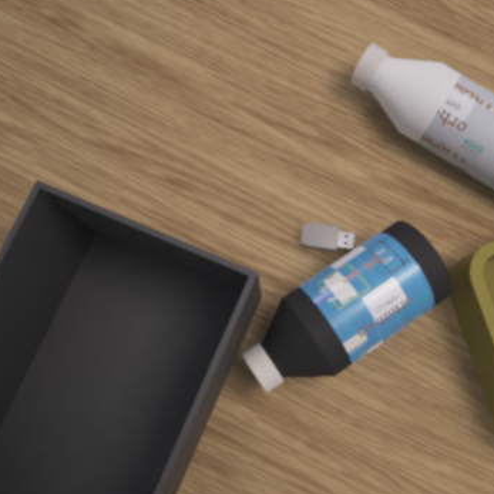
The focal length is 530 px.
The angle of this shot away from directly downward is 13°.
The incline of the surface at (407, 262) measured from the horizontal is 5°.
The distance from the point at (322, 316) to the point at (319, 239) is 80 millimeters.
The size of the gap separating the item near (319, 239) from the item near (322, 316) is 11 millimeters.
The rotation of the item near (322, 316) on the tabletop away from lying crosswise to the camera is 33°.
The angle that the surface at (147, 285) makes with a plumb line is 90°.
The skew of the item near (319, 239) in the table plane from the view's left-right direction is 8°.
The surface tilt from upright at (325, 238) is 90°.
